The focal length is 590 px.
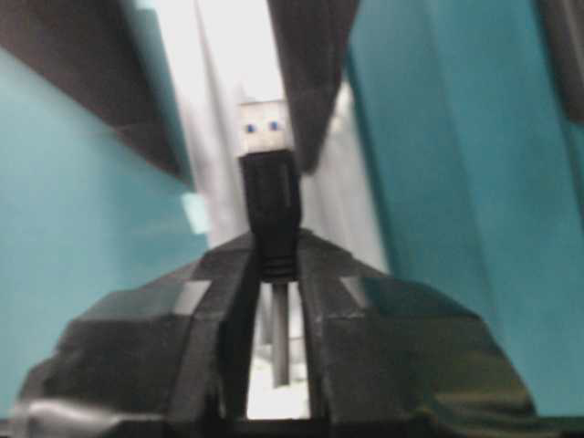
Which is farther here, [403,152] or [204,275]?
[403,152]

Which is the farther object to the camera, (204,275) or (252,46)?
(252,46)

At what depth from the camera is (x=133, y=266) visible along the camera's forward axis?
0.24 meters

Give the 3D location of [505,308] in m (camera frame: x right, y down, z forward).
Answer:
(0.087, 0.032, 0.238)

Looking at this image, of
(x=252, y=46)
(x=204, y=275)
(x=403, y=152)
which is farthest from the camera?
(x=403, y=152)

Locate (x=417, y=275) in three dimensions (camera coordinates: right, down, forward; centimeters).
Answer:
(5.2, 1.9, 23.8)

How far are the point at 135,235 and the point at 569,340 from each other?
179 millimetres

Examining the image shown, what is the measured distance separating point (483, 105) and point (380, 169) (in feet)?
0.16

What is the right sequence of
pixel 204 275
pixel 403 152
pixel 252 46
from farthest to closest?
pixel 403 152
pixel 252 46
pixel 204 275

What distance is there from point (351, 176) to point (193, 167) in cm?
5.7

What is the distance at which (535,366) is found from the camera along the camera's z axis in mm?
237

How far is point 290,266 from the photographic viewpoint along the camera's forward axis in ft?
0.52

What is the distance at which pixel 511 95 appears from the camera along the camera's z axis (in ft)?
0.79

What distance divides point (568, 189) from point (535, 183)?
1.3 cm

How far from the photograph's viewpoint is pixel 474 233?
0.783 ft

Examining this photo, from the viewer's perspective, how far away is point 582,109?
23.8 cm

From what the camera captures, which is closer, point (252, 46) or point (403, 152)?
point (252, 46)

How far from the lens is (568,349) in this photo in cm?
23.7

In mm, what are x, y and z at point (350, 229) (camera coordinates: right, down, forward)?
(23, 0, 215)

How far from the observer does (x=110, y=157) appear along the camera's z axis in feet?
0.79

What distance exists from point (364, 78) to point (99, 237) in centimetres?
12.5

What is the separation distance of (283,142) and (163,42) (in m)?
0.12

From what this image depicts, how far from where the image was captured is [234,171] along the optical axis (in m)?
0.21
